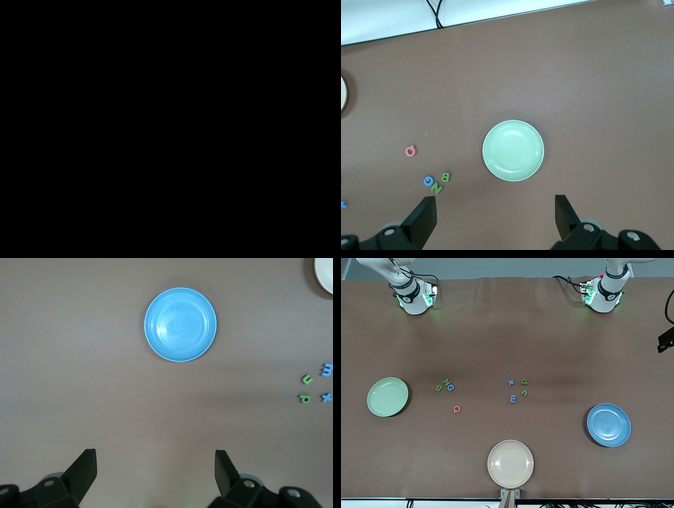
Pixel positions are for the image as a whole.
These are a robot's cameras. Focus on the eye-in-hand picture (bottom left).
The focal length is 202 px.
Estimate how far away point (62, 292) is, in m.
0.574
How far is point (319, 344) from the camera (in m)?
0.581
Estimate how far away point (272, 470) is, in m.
0.658
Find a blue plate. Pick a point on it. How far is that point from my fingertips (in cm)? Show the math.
Where the fingertips would meet: pixel (155, 461), depth ≈ 16.4 cm
Blue plate: pixel (180, 323), depth ≈ 57.6 cm
Forward = object depth - fingertip depth = 57.6 - 16.4 = 41.2 cm
Right of the fingertips ≈ 4.5 cm
Down from the fingertips ≈ -23.7 cm
Straight-line distance = sqrt(forward^2 + right^2 + down^2) = sqrt(41.2^2 + 4.5^2 + (-23.7)^2) = 47.7 cm
